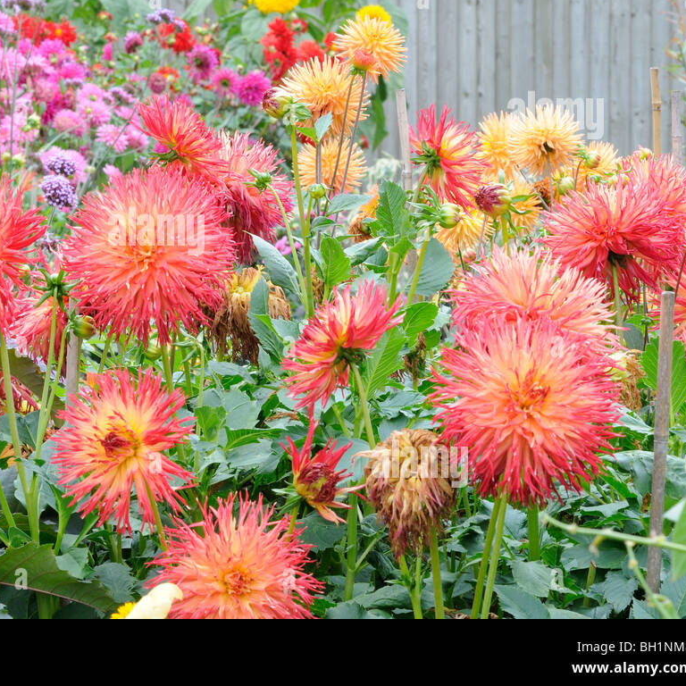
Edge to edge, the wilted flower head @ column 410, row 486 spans 0.10 metres.
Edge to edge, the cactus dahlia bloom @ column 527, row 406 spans 0.16 metres.
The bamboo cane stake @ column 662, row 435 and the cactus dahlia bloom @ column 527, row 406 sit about 0.18 metres from each other.
